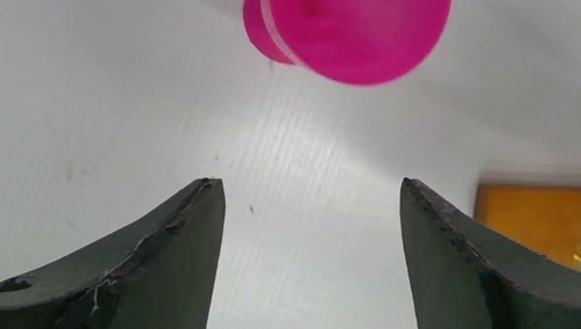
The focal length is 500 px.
Tell me the distance from the camera to the point at column 123, row 14. Round it.
36 centimetres

Tell me the distance from the camera to the point at column 578, row 207. Round it.
43 centimetres

Tell me the distance from the camera to the point at column 517, row 9. Round it.
41 centimetres

Tell me the distance from the camera to the point at column 23, row 265. Round it.
38 centimetres

Tell me the distance from the camera to the point at column 294, row 309. Round it.
43 centimetres

Tell me the distance from the camera to the point at column 519, row 104. Round it.
43 centimetres

Please tell me the depth of the point at column 372, row 163 as seen from the camera. Round it.
41 centimetres

How far is the point at column 294, row 309 away from the point at column 517, row 9? Round it.
32 centimetres

